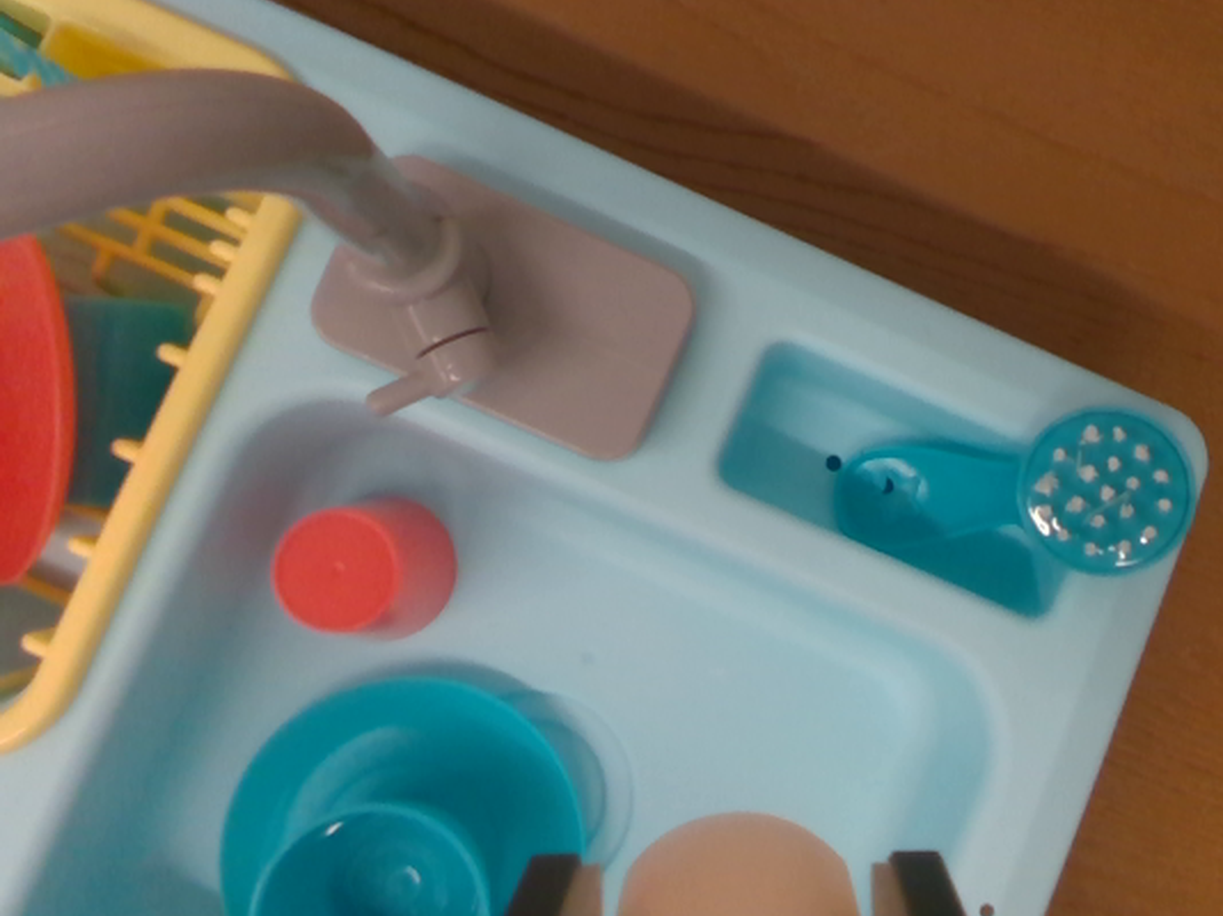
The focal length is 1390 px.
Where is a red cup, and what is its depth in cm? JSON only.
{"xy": [363, 566], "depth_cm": 34.8}
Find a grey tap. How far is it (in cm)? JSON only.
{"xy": [413, 287], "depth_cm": 29.0}
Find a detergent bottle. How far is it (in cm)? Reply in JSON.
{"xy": [738, 894], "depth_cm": 15.0}
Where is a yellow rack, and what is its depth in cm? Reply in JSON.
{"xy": [202, 372], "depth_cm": 33.6}
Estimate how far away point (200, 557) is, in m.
0.349
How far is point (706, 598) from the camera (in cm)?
40.7
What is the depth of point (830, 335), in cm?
35.2
